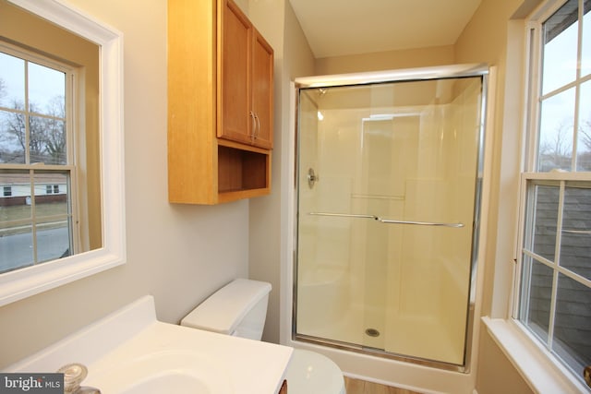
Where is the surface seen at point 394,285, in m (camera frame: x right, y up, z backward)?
(0.86, -0.77, -2.23)

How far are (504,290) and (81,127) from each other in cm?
197

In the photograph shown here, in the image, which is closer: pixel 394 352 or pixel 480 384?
pixel 480 384

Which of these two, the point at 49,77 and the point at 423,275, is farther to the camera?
the point at 423,275

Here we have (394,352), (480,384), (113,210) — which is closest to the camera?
(113,210)

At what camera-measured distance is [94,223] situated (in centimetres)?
80

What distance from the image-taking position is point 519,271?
131cm

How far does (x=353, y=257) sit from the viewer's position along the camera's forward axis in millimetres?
2293

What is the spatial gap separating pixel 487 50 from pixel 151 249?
6.91 ft

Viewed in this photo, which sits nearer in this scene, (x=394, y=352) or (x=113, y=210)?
(x=113, y=210)

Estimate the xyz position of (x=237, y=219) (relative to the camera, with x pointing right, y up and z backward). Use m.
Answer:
(-0.36, -0.14, -1.63)

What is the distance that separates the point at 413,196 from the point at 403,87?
0.85 meters

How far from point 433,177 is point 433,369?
1345 millimetres

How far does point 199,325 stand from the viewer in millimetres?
1109

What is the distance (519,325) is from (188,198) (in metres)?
1.68

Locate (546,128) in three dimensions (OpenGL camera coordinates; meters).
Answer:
(1.15, 0.31, -1.18)

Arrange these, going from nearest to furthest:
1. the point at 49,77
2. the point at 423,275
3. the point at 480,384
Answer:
the point at 49,77
the point at 480,384
the point at 423,275

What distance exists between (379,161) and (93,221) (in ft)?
6.47

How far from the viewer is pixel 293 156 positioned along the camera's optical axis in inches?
72.3

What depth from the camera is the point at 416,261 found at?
7.25 ft

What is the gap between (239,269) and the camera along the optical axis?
5.51ft

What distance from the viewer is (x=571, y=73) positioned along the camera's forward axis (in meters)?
1.01

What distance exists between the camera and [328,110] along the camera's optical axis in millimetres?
2119
